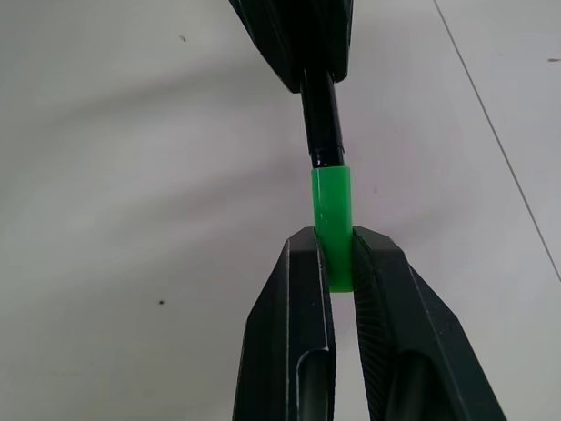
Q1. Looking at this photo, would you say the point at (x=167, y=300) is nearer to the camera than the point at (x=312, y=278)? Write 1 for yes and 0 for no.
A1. 0

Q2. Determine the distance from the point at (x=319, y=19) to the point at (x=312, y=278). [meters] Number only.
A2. 0.068

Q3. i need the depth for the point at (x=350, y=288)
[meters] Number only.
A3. 0.093

